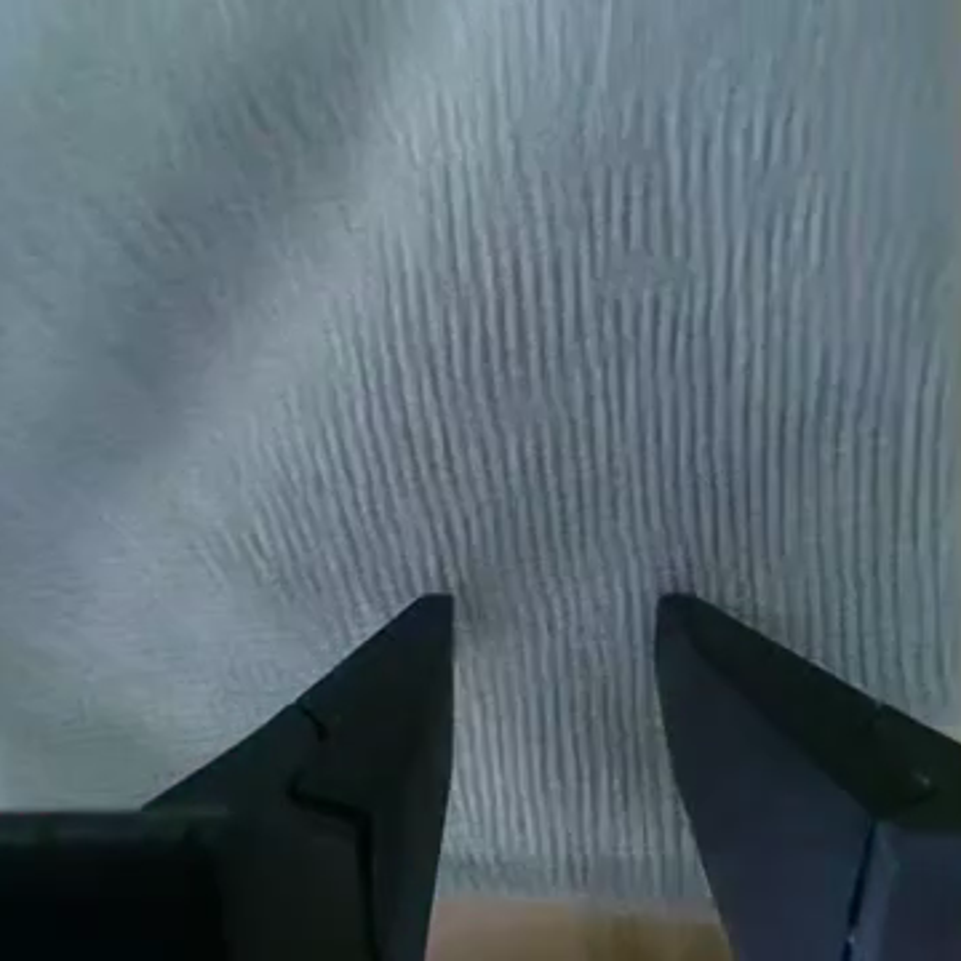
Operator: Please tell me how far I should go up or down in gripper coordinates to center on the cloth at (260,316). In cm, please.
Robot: 3.9 up
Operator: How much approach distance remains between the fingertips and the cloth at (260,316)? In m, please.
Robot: 0.008
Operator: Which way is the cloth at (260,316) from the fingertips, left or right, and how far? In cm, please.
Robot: 3.8 left
